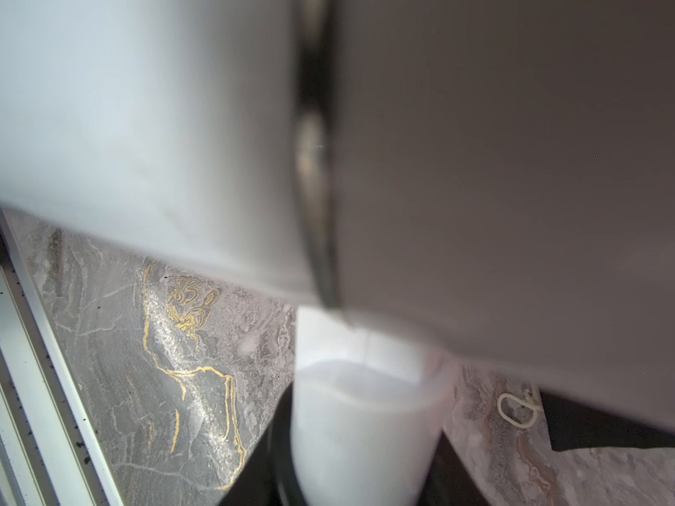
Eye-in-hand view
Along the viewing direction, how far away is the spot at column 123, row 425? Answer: 0.256 m
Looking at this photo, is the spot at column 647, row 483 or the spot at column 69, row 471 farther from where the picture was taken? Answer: the spot at column 647, row 483
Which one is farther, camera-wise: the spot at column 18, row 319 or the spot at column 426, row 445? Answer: the spot at column 18, row 319
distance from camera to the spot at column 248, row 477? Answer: 0.064 m
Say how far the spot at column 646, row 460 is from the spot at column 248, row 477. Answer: 0.444 m
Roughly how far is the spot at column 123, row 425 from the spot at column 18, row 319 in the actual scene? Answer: 0.129 m
